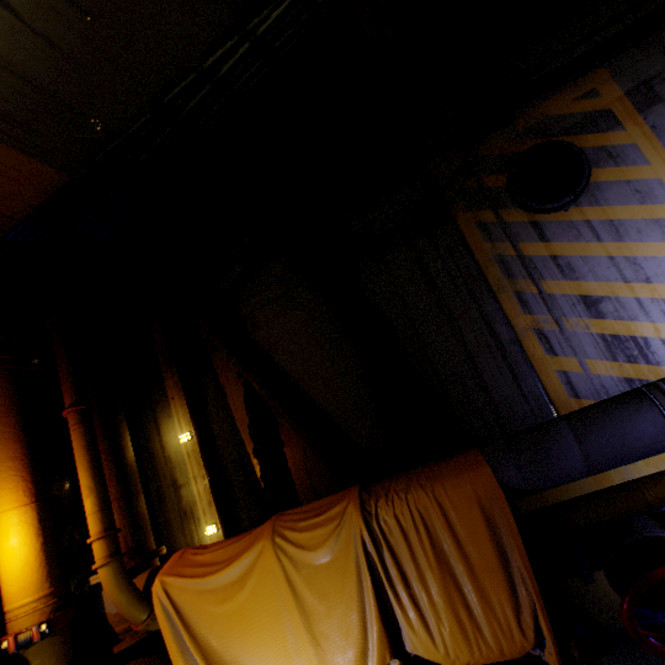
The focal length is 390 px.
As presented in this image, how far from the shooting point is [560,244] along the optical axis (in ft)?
14.0

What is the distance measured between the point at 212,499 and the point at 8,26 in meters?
5.55

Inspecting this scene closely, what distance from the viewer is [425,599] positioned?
3204mm

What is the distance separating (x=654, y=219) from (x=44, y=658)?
7.49 m

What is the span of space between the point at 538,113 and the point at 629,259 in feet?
6.48

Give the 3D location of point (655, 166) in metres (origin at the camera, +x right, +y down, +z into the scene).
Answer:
(3.33, -1.70, 4.00)

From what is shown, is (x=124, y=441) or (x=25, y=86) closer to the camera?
(x=25, y=86)

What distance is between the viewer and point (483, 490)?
312 cm

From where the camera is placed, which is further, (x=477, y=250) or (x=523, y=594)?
(x=477, y=250)

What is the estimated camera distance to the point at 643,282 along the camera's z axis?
3.90 metres

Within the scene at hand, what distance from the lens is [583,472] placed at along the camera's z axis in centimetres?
293

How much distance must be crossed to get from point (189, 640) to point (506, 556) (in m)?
3.06

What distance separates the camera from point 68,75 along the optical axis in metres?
4.07

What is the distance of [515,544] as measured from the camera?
2920mm

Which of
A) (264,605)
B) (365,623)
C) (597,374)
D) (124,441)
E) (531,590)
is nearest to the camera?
(531,590)

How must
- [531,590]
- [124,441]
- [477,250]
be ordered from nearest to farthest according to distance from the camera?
[531,590] → [477,250] → [124,441]

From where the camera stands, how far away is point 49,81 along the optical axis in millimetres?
4066

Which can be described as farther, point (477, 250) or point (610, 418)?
point (477, 250)

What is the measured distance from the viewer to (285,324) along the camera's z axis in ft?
18.2

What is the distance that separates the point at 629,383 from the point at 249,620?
4367 mm

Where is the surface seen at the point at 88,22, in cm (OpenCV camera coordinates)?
(-221, -280, 374)

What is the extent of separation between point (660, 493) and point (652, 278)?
2194 millimetres

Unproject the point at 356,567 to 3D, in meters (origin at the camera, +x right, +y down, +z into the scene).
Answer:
(0.22, 2.08, 3.41)
